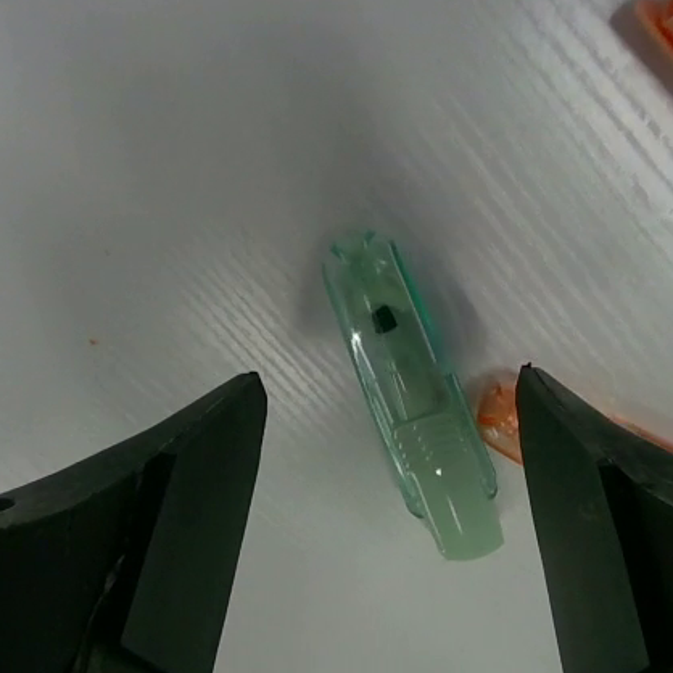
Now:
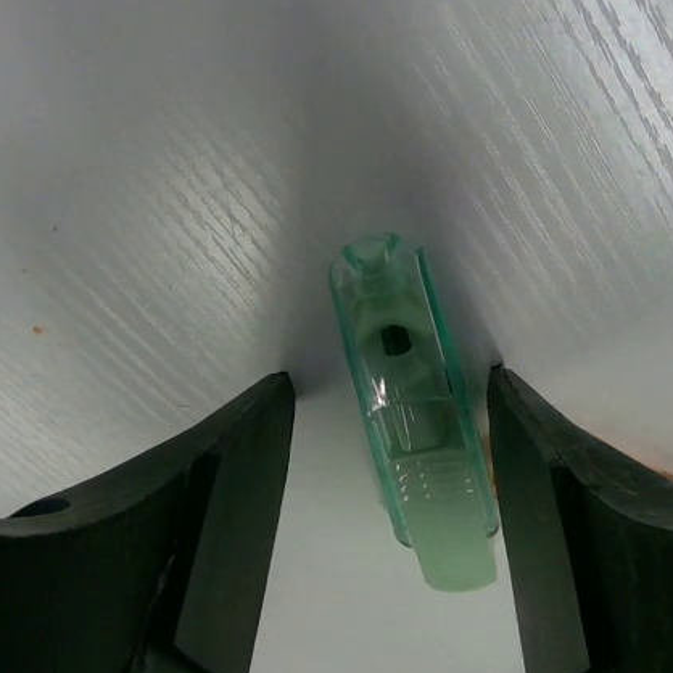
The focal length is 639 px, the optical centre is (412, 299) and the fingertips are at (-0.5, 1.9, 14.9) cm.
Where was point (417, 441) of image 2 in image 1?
[412, 409]
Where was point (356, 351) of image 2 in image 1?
[351, 333]
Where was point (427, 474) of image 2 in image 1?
[424, 437]
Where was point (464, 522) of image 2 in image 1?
[465, 484]
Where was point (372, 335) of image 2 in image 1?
[363, 318]
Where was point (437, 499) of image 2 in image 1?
[437, 463]
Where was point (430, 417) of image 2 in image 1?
[420, 385]
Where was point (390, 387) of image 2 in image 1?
[382, 361]
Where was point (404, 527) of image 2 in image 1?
[415, 498]
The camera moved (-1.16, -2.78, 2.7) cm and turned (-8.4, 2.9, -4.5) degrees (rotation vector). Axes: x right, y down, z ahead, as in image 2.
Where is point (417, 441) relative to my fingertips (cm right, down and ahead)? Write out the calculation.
Same point in image 1: (412, 409)
Lens distortion: small
Without the rotation = (412, 409) rotated by (8.4, -2.9, 4.5) degrees = (375, 313)
Shift in y = 313 − 441 = -128 px
Pixels from centre = 313 − 299 = 14 px
Depth = (focal length × move down − pixels from centre × move ahead) ÷ shift = (639 × (-2.78) − 14 × 2.7) ÷ (-128) = (-1776.42 − 37.8) ÷ (-128) = -1814.22 ÷ (-128) = 14.2 cm
Right of the camera = (x − centre x) × depth ÷ focal length = (417 − 412) × 14.2 ÷ 639 = 0.1 cm
Down from the camera = (y − centre y) × depth ÷ focal length = (441 − 299) × 14.2 ÷ 639 = 3.2 cm
Offset = (right, down, depth) − fingertips = (0.1, 3.2, 14.2) − (-0.5, 1.9, 14.9) = (0.6, 1.3, -0.7) cm
Between the fingers? yes
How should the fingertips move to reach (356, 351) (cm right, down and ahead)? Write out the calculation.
Same point in image 1: (351, 333)
Lens distortion: small
Without the rotation = (351, 333) rotated by (8.4, -2.9, 4.5) degrees = (319, 233)
Shift in y = 233 − 351 = -118 px
Pixels from centre = 233 − 299 = -66 px
Depth = (focal length × move down − pixels from centre × move ahead) ÷ shift = (639 × (-2.78) − (-66) × 2.7) ÷ (-118) = (-1776.42 − (-178.2)) ÷ (-118) = -1598.22 ÷ (-118) = 13.5 cm
Right of the camera = (x − centre x) × depth ÷ focal length = (356 − 412) × 13.5 ÷ 639 = -1.2 cm
Down from the camera = (y − centre y) × depth ÷ focal length = (351 − 299) × 13.5 ÷ 639 = 1.1 cm
Offset = (right, down, depth) − fingertips = (-1.2, 1.1, 13.5) − (-0.5, 1.9, 14.9) = (-0.7, -0.8, -1.4) cm
Between the fingers? maybe
